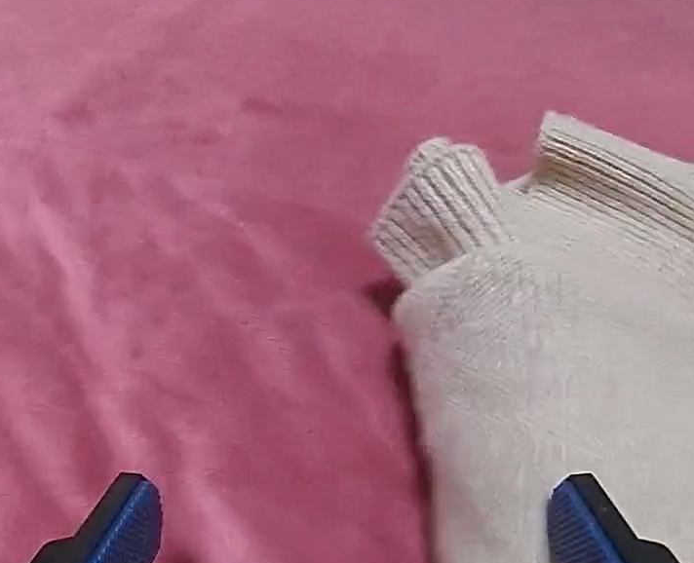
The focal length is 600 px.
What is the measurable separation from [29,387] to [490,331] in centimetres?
14.7

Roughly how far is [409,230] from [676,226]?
0.294ft

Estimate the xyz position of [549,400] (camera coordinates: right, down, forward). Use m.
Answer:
(0.050, 0.029, 0.140)

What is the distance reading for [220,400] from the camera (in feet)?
0.605

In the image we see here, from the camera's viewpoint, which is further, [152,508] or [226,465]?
[226,465]

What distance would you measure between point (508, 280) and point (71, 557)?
125 millimetres

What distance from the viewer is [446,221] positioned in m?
0.177

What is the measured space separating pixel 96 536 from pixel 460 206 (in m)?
0.132

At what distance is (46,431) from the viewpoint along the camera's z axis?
16.8 centimetres

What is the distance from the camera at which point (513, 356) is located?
148mm

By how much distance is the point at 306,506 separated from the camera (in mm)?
160

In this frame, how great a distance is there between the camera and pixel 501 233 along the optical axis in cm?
17.1

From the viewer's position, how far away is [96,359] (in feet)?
0.627

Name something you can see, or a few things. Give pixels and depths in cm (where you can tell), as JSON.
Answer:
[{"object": "ribbed collar", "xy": [623, 191]}, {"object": "pink fleece bedspread", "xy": [28, 269]}, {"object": "ribbed cuff", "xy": [433, 210], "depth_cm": 17.8}]

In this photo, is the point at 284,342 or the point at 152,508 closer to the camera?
the point at 152,508

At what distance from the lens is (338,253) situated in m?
0.246

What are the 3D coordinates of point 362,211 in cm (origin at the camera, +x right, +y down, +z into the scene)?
(0.7, -3.1, 27.1)
